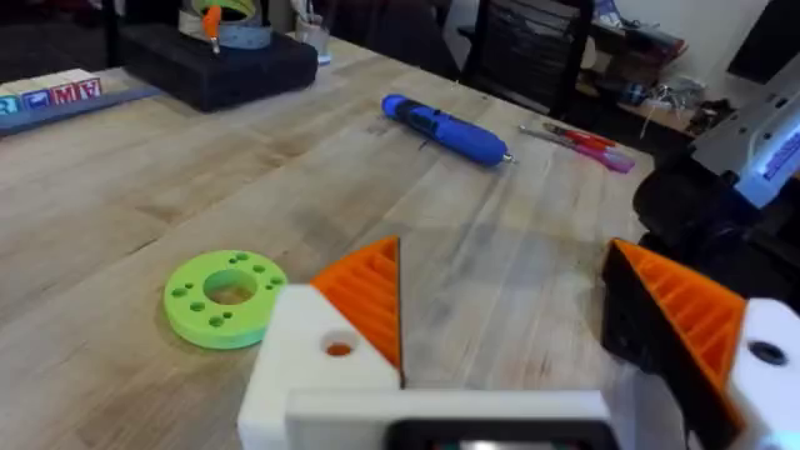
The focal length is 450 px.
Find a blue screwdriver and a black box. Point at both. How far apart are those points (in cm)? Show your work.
Blue screwdriver: at (445, 129), depth: about 65.9 cm
Black box: at (220, 63), depth: about 58.1 cm
Gap across the image: about 30.3 cm
Depth gap = 65.9 - 58.1 = 7.8 cm
Total distance = sqrt(gap across the image^2 + depth gap^2) = sqrt(30.3^2 + 7.8^2) = 31.3 cm
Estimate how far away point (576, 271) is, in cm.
49.9
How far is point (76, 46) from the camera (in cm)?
263.7
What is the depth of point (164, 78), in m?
0.598
